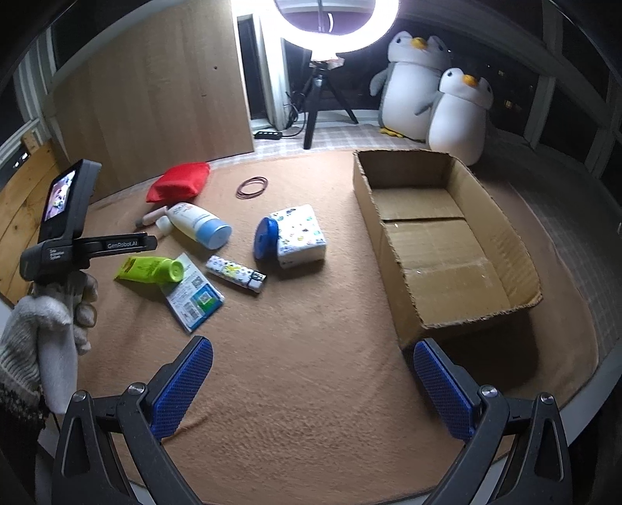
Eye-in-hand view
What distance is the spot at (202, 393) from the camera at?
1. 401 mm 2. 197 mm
2
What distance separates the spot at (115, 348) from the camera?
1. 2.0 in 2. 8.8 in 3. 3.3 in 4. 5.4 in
2
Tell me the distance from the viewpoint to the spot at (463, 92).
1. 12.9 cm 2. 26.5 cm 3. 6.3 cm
2
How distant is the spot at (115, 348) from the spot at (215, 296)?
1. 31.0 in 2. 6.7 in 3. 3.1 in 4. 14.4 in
2
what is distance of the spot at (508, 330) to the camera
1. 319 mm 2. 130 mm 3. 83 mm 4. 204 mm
4
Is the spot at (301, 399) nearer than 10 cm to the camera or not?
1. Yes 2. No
2
